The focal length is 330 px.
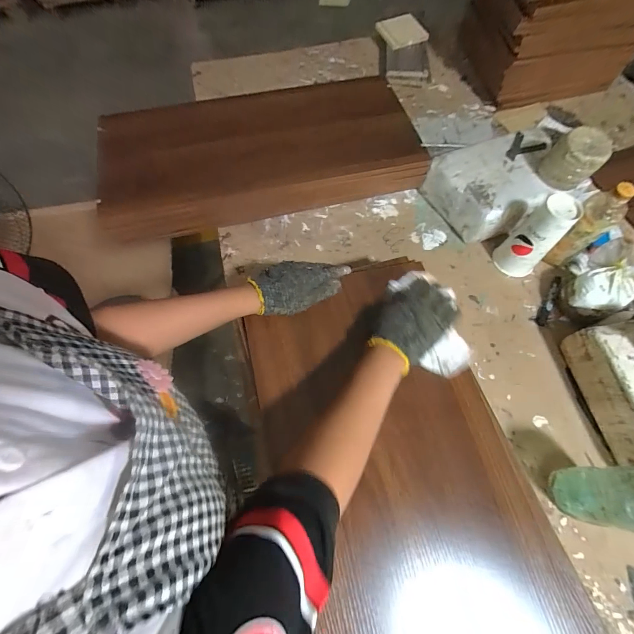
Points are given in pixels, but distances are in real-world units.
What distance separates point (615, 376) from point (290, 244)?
0.629 m

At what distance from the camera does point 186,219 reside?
2.334ft

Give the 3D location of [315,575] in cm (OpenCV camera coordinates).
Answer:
(-0.1, 20.3, 25.7)

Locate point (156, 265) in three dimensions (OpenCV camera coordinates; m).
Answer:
(-0.808, -0.258, 1.664)

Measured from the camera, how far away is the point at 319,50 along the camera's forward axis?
0.983m

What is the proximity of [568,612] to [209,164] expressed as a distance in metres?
0.916

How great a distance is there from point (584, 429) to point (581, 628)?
317mm

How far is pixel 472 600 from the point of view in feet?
1.260

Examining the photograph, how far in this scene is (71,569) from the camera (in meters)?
0.155

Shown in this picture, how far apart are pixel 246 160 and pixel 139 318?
0.448m

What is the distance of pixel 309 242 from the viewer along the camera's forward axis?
732 millimetres

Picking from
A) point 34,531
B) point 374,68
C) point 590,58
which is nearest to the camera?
point 34,531

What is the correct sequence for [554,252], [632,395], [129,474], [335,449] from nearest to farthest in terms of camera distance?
[129,474]
[335,449]
[632,395]
[554,252]

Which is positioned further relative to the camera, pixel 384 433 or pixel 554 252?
pixel 554 252

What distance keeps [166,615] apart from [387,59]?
1120 mm

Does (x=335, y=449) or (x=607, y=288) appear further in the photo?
(x=607, y=288)

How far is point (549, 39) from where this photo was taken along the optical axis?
0.733 metres

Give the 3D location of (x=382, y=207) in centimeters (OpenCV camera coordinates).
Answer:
(15.1, -25.3, 77.0)

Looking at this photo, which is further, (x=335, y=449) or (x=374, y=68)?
(x=374, y=68)

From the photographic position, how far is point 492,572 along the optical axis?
0.399m

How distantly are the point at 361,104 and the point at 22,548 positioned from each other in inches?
34.83

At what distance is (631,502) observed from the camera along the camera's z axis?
16.58 inches

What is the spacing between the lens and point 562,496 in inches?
20.81
